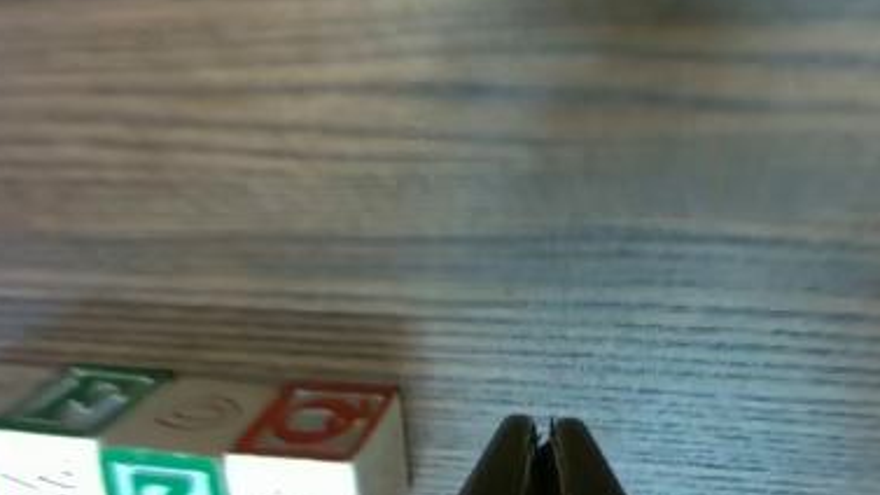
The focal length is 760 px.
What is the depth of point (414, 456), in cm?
18.8
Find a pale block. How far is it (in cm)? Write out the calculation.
Pixel: (316, 465)
Endpoints: (229, 482), (404, 482)
Size in pixels = 404 − 229 = 175 px
Actual size ≈ 3.9 cm
Depth = focal length × actual size ÷ size in pixels = 760 × 3.9 ÷ 175 = 16.9 cm
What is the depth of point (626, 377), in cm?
17.3
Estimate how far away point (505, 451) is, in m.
0.081
